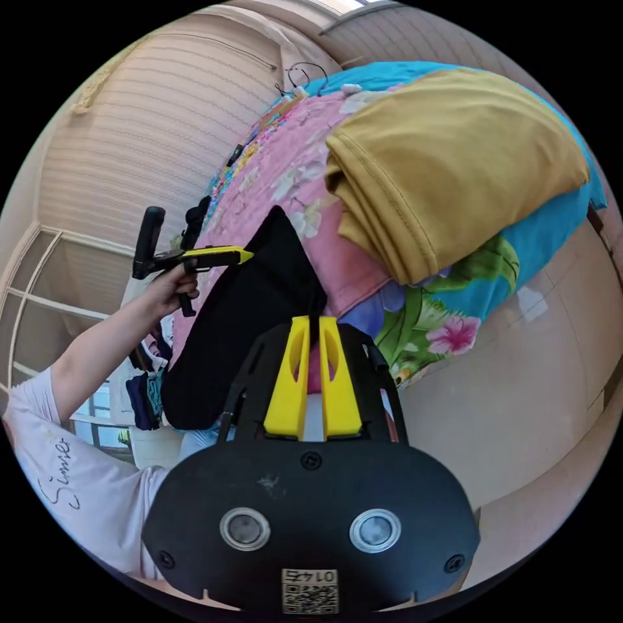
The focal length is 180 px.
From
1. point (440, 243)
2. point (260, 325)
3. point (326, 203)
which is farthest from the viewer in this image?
point (260, 325)

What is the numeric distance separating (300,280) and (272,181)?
326mm

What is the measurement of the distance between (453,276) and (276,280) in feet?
0.74

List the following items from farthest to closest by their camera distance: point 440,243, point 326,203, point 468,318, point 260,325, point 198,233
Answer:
point 198,233 → point 260,325 → point 326,203 → point 468,318 → point 440,243

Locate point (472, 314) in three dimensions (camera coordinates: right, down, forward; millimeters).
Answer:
(165, -4, 141)

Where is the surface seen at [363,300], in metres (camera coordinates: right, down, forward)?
(0.053, -0.018, 0.176)

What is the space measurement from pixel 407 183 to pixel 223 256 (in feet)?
0.91

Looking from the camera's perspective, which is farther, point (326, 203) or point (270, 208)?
point (270, 208)

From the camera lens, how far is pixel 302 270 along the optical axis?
22.4cm

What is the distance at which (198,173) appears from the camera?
131.8 centimetres

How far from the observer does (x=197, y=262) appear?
24.9 centimetres

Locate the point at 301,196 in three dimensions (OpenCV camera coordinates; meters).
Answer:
(-0.015, -0.200, 0.261)

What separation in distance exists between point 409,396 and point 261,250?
2.366 feet

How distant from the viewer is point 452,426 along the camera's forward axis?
48.5 cm

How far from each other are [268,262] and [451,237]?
0.25 meters

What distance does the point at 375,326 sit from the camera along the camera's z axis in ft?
0.60

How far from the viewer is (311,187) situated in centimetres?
24.9

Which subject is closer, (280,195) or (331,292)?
(331,292)

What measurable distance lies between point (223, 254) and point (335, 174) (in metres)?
0.21

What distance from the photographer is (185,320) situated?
0.72 m

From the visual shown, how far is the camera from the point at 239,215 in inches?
18.32

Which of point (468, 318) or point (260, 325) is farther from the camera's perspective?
point (260, 325)

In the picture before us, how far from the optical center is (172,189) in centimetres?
130.1
